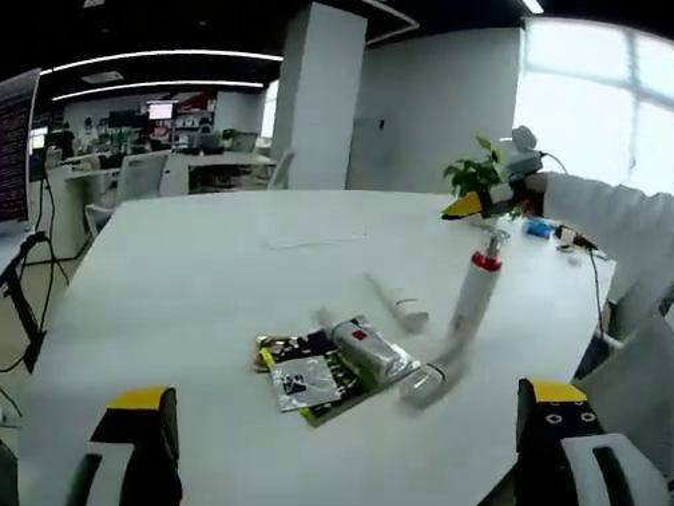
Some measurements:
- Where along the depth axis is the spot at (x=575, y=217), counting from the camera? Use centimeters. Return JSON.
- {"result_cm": 28.5}
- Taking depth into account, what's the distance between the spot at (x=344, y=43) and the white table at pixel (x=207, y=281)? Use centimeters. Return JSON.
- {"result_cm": 333.9}
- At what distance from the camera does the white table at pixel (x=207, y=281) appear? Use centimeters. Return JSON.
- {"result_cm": 45.2}
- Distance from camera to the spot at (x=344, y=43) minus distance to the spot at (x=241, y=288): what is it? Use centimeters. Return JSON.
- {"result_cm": 220.4}
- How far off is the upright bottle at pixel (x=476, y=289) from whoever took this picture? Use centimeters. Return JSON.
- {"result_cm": 33.8}
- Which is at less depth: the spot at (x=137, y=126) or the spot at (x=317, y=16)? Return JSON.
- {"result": "spot at (x=317, y=16)"}
